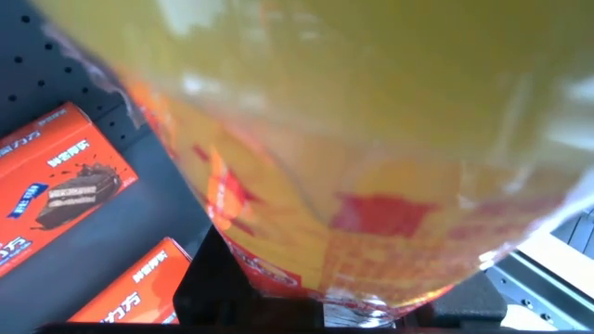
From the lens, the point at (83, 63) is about 283 mm away.
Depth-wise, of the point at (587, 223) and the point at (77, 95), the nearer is the point at (77, 95).
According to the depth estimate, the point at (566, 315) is 372 mm from the camera.
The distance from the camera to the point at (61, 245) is 297 mm.
